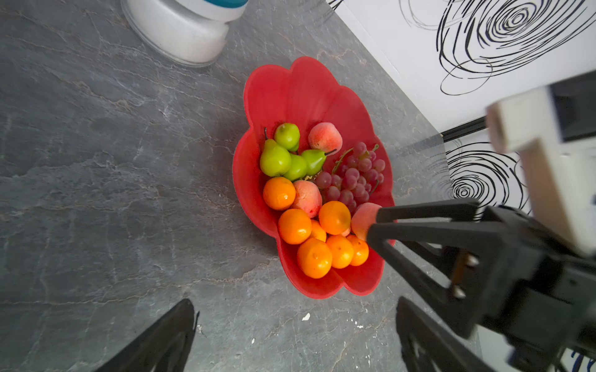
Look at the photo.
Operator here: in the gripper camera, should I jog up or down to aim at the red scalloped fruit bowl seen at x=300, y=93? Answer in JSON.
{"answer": "up"}
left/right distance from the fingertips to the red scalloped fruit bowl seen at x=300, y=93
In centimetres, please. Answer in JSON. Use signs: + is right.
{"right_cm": 0.8}
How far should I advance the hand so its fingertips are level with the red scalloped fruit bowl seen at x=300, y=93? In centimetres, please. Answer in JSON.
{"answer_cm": 21.5}
